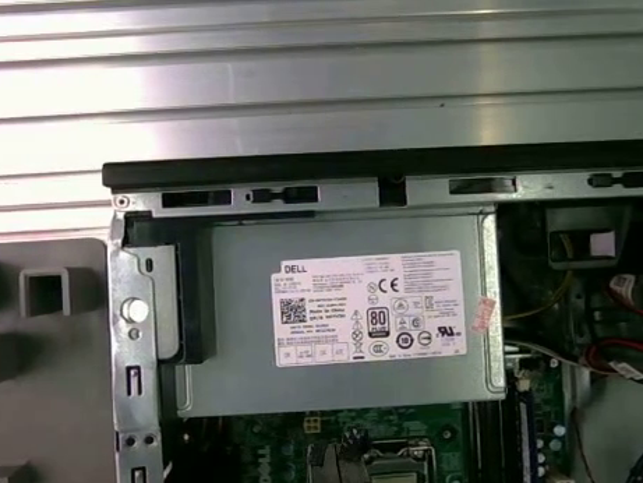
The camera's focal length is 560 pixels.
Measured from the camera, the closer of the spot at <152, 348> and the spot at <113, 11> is the spot at <152, 348>.
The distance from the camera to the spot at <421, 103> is 39.1 centimetres.
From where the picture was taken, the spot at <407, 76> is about 39.2 centimetres away.
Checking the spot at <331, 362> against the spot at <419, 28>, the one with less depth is the spot at <331, 362>.
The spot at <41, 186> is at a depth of 37.4 centimetres.
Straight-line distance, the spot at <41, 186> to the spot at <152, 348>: 22.7 centimetres.
